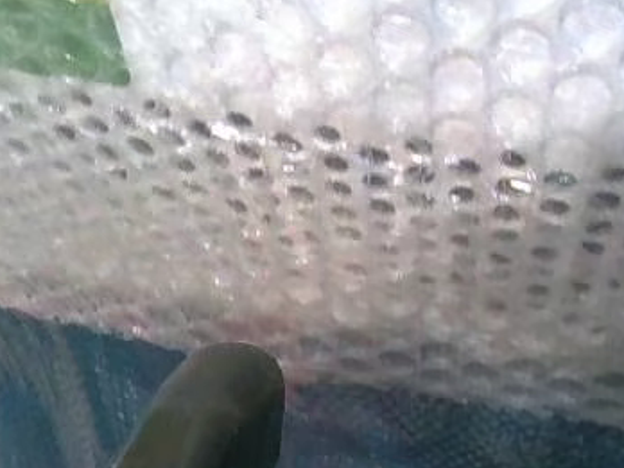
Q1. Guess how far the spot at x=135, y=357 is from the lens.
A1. 19.1 cm

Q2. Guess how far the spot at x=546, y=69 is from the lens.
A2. 9.6 cm

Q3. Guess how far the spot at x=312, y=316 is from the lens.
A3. 14.5 cm

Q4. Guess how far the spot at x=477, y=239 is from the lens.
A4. 12.0 cm

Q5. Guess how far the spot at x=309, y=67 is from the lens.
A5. 10.9 cm

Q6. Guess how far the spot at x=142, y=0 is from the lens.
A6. 11.2 cm

